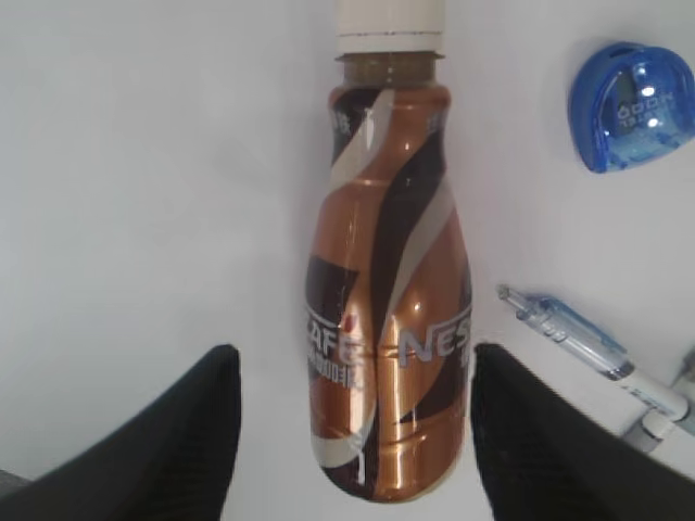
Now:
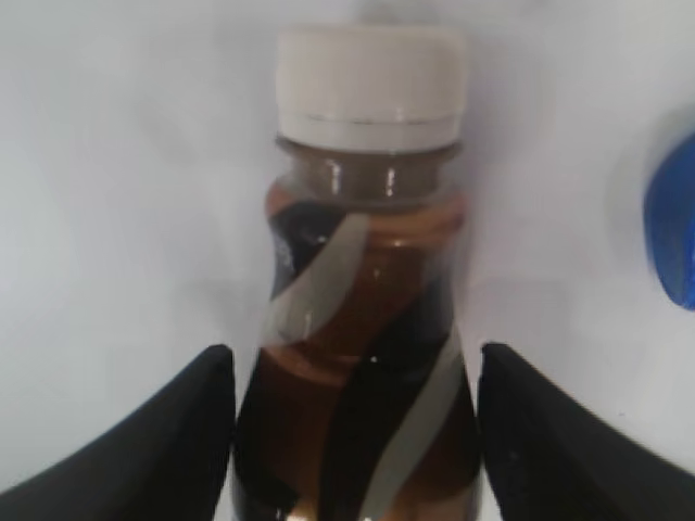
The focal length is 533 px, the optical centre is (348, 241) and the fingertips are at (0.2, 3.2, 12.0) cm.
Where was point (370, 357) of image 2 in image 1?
[398, 181]
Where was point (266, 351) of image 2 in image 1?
[331, 195]
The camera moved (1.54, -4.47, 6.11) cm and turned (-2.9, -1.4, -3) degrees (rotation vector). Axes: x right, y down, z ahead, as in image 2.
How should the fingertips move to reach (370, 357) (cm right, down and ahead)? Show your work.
Match in image 1: (398, 181)
Lens distortion: small
With the camera's turn undone = (398, 181) rotated by (2.9, 1.4, 3) degrees = (415, 156)
Parallax in y = 156 - 357 = -201 px
Pixels from centre = 156 - 241 = -85 px
Depth = (focal length · move down - pixels from centre · move ahead) / parallax = (533 · (-4.47) - (-85) · 6.11) / (-201) = (-2382.51 - (-519.35)) / (-201) = -1863.16 / (-201) = 9.3 cm
Right of the camera = (x - centre x) · depth / focal length = (370 - 348) · 9.3 / 533 = 0.4 cm
Down from the camera = (y - centre y) · depth / focal length = (357 - 241) · 9.3 / 533 = 2.0 cm
Offset = (right, down, depth) - fingertips = (0.4, 2.0, 9.3) - (0.2, 3.2, 12.0) = (0.2, -1.2, -2.7) cm
Between the fingers? no
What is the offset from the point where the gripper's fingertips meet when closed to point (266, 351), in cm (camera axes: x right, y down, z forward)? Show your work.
Match in image 1: (331, 195)
Lens distortion: small
With the camera's turn undone = (331, 195) rotated by (2.9, 1.4, 3) degrees = (347, 167)
Parallax in y = 167 - 351 = -184 px
Pixels from centre = 167 - 241 = -74 px
Depth = (focal length · move down - pixels from centre · move ahead) / parallax = (533 · (-4.47) - (-74) · 6.11) / (-184) = (-2382.51 - (-452.14)) / (-184) = -1930.37 / (-184) = 10.5 cm
Right of the camera = (x - centre x) · depth / focal length = (266 - 348) · 10.5 / 533 = -1.6 cm
Down from the camera = (y - centre y) · depth / focal length = (351 - 241) · 10.5 / 533 = 2.2 cm
Offset = (right, down, depth) - fingertips = (-1.6, 2.2, 10.5) - (0.2, 3.2, 12.0) = (-1.8, -1.0, -1.5) cm
Between the fingers? maybe
